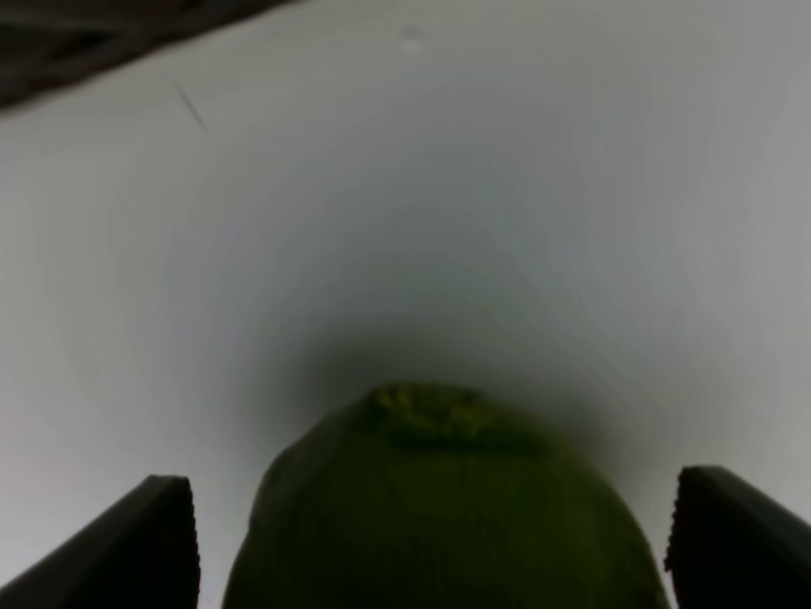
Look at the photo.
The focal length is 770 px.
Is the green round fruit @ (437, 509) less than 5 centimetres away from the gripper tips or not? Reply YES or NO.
YES

